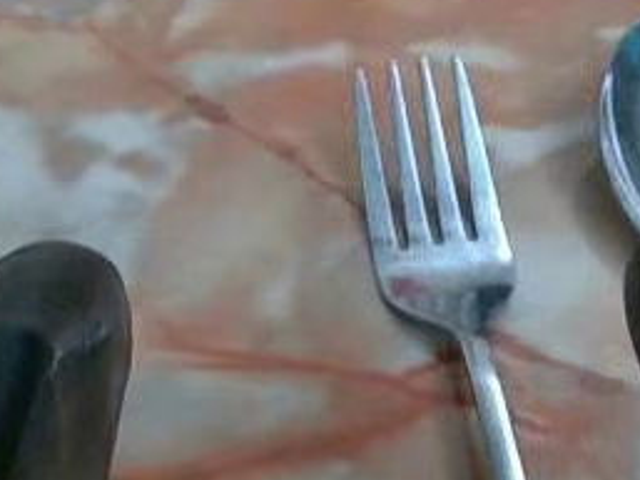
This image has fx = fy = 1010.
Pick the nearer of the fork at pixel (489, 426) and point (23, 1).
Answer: the fork at pixel (489, 426)
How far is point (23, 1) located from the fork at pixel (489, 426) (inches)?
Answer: approx. 6.2 inches
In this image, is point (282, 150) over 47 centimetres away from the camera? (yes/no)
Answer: no
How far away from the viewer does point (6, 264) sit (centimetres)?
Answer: approx. 9.5 centimetres
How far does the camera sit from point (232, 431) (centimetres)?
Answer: approx. 15.9 centimetres
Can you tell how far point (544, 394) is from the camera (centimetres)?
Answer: approx. 16.0 centimetres
